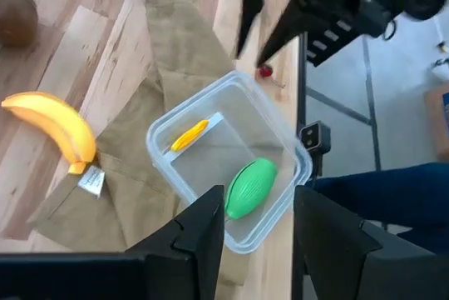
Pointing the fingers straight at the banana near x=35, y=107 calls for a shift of 20.9 centimetres left and 0.8 centimetres up.
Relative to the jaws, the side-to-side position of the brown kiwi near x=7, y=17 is 23.5 centimetres left.
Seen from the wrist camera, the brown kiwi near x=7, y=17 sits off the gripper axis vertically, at 9.0 centimetres up.
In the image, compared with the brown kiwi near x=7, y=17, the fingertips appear lower.
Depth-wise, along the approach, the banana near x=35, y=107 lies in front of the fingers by 16.0 centimetres.
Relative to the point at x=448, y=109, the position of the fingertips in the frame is lower.
